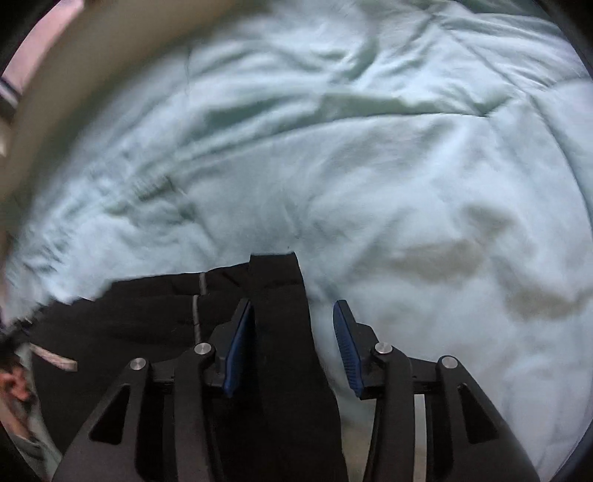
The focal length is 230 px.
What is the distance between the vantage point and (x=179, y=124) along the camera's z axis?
17.9cm

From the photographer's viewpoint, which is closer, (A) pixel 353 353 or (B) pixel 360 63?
(A) pixel 353 353

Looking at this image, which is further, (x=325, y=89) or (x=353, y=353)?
(x=325, y=89)

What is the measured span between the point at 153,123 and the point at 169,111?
2.6 cm

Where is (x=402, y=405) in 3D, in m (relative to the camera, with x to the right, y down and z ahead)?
(0.031, 0.046, 0.049)

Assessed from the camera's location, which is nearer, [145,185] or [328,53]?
[328,53]

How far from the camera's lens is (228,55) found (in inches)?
6.35

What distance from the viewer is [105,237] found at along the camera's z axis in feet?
0.653

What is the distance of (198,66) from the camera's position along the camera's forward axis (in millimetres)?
172

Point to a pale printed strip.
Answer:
[53, 358]

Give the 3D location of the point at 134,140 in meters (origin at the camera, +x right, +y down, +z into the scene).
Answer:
(-0.193, -0.126, 0.201)

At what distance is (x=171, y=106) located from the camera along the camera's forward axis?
184 mm

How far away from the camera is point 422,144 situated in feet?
0.402

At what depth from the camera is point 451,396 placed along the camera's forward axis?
4.8cm

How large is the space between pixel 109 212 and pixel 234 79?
0.701 feet

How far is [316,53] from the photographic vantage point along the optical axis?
14.4 centimetres

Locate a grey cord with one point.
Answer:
(195,308)

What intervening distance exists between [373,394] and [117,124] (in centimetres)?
37.2

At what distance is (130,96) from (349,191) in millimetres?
327
